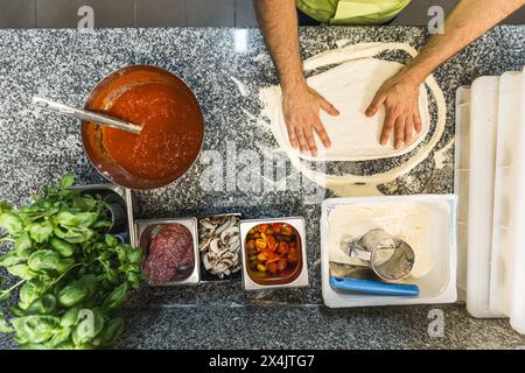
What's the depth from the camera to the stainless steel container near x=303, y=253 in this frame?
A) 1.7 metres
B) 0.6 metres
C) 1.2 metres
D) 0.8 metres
A
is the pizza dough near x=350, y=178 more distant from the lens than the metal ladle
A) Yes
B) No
A
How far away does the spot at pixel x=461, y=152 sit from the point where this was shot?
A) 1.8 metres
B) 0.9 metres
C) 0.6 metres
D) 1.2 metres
A
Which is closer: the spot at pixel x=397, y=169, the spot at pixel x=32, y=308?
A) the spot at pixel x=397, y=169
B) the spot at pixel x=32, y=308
B
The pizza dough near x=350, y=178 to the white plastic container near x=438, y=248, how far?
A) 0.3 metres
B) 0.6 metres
A
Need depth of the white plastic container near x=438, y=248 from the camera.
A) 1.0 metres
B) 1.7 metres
B
